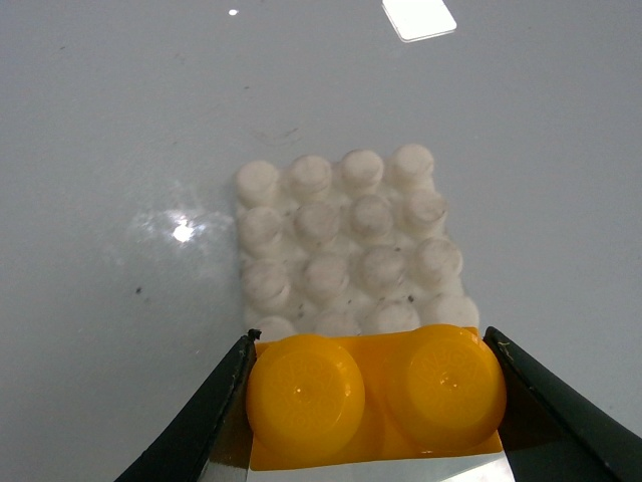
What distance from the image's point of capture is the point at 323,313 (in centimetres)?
20.8

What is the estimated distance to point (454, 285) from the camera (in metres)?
0.22

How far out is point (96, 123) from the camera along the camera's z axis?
0.923 ft

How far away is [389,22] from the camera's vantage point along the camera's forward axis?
1.075ft

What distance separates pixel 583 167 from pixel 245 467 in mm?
293

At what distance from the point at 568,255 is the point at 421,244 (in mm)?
104

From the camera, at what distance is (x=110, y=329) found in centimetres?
22.6

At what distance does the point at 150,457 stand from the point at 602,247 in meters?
0.28

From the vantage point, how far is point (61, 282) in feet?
0.77

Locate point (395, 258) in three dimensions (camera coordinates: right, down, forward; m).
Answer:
(0.041, 0.006, 0.219)

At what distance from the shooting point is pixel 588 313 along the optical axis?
236 mm

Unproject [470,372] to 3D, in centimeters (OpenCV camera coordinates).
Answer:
(3.2, 2.7, 8.5)

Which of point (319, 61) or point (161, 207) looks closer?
point (161, 207)

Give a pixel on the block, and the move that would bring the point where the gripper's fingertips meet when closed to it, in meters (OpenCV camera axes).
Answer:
(377, 396), offset (0.004, 0.013, -0.009)

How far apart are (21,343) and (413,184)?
9.49 inches

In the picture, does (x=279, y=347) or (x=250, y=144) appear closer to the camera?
(x=279, y=347)

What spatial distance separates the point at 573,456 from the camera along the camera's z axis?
0.226ft

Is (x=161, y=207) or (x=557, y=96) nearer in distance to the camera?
(x=161, y=207)
